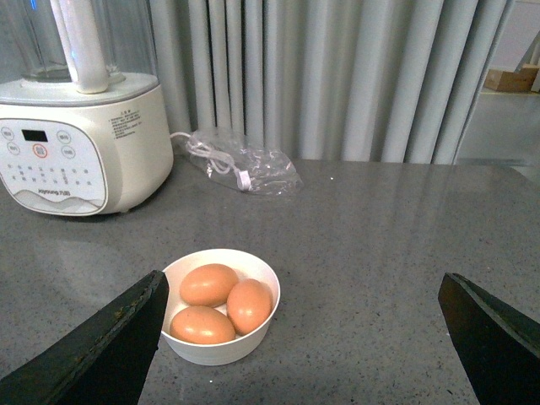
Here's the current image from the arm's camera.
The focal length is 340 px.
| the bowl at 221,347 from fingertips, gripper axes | Left: 4.6 centimeters, down: 15.4 centimeters, forward: 9.4 centimeters. |
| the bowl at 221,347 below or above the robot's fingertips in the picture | Below. |
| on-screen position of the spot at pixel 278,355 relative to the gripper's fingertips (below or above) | Below. |
